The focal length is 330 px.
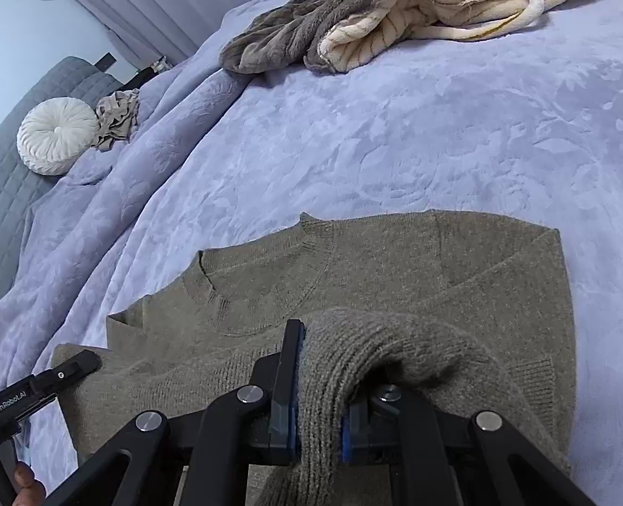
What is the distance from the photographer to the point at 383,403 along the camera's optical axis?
0.257ft

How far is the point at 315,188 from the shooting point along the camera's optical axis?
0.970 feet

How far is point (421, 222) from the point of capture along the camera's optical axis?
0.688ft

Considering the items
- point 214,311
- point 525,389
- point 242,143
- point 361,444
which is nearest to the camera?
point 361,444

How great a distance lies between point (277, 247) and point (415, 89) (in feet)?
0.636

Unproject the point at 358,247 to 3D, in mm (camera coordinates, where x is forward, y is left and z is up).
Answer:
(233, -33, 4)

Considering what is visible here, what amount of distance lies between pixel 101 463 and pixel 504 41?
41.5cm

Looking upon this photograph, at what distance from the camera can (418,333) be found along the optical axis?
10.4 centimetres

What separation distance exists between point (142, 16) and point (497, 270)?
7.136 ft

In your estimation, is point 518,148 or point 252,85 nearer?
point 518,148

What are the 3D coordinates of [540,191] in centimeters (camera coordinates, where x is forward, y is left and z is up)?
(17.9, -15.3, 4.0)

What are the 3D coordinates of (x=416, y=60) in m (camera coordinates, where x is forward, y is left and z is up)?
(0.301, -0.113, 0.209)

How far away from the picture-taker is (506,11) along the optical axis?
0.861 feet

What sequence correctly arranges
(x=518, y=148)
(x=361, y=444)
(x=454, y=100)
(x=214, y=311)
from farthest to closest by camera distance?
1. (x=214, y=311)
2. (x=454, y=100)
3. (x=518, y=148)
4. (x=361, y=444)

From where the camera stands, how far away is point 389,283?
0.208 meters

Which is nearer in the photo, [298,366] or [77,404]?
[298,366]

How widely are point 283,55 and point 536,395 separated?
50.2 cm

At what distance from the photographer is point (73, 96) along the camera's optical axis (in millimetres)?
1097

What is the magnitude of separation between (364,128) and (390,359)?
243 millimetres

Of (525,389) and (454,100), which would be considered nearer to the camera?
(525,389)

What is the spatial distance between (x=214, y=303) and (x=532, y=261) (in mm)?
262

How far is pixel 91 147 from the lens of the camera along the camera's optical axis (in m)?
0.983

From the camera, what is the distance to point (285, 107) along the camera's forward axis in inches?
16.38
